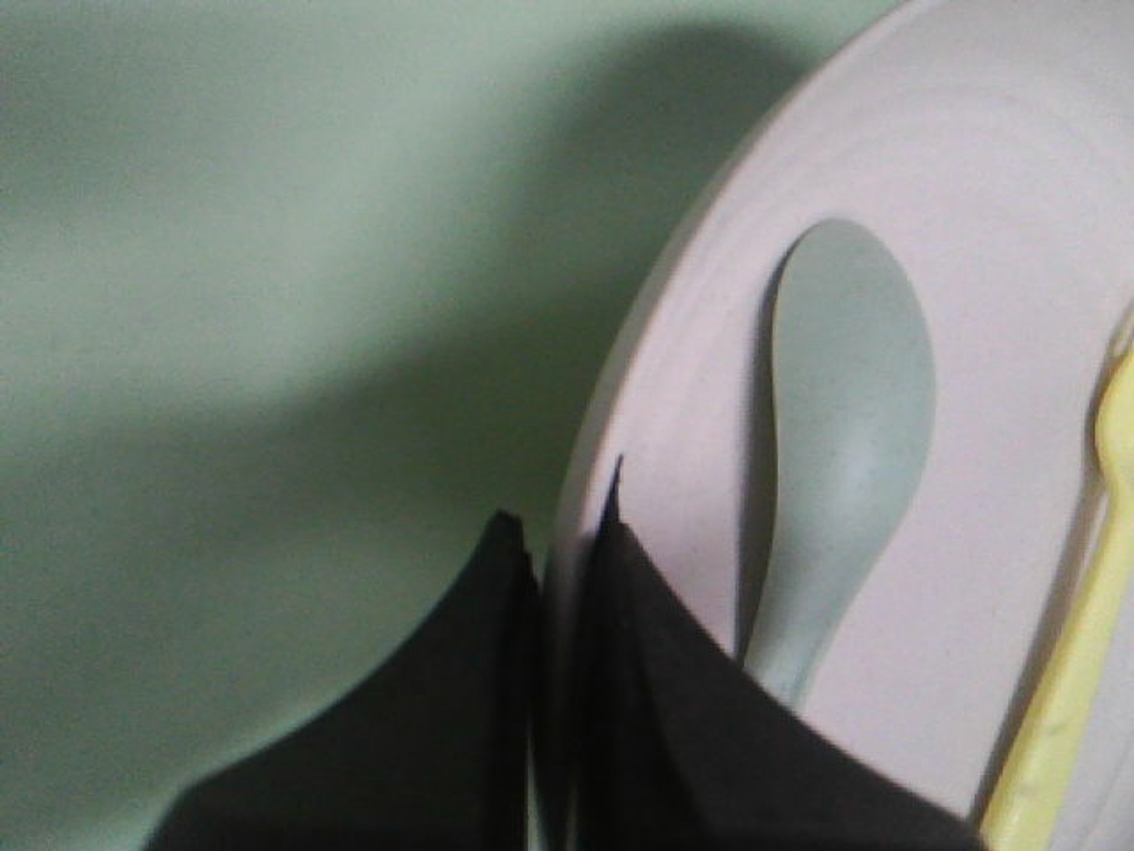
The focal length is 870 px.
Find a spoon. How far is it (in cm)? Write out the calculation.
Pixel: (853, 355)
Edge pixels: (831, 631), (864, 230)
Span in pixels = √((864 - 831)² + (631 - 230)²) = 402 px
Real span ≈ 7.6 cm
Distance from the camera = focal length × real span / span in pixels = 870 × 7.6 / 402 = 16.4 cm
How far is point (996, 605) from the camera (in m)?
0.203
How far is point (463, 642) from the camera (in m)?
0.086
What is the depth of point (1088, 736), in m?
0.225
